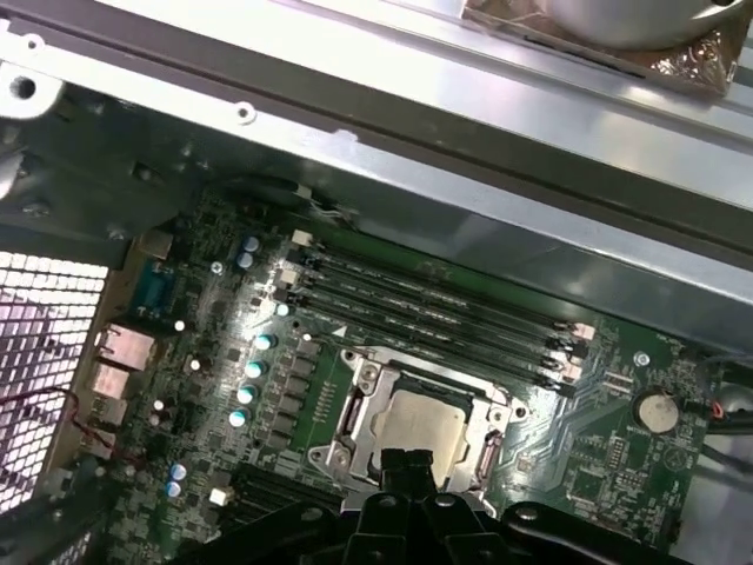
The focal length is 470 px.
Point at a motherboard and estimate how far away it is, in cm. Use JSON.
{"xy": [318, 346], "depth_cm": 24.1}
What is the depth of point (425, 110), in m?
0.098
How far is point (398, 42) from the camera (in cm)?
27.7
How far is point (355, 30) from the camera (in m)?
0.278
